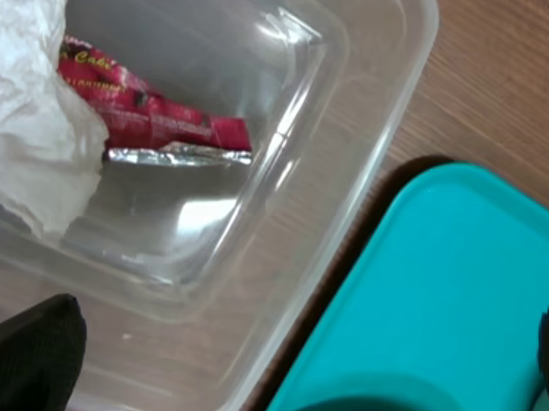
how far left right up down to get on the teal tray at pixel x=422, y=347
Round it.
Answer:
0.07 metres right and 0.18 metres down
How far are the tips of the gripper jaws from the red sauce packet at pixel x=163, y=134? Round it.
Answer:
About 0.15 metres
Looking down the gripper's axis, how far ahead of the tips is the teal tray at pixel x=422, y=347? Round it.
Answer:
About 0.15 metres
